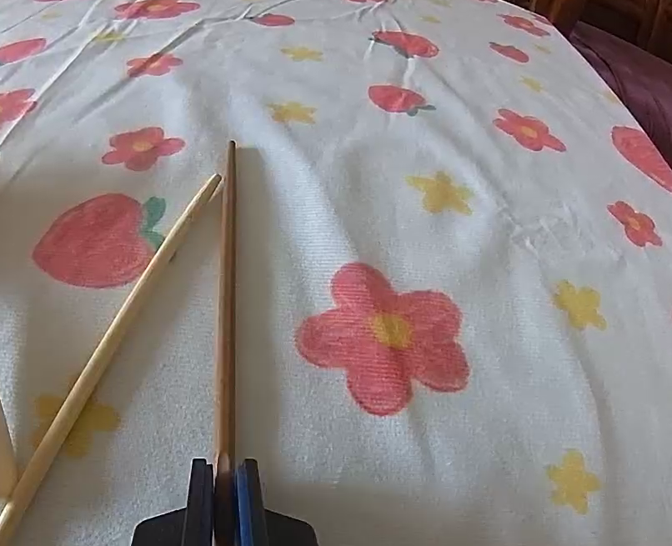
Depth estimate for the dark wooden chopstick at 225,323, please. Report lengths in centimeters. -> 15.3 centimeters.
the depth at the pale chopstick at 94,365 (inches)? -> 5.3 inches.
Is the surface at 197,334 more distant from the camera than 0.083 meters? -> Yes.
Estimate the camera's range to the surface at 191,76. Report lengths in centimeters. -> 26.8 centimeters.
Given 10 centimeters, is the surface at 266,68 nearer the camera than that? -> No.
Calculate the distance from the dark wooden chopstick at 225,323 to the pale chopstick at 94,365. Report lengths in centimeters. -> 4.2 centimeters.
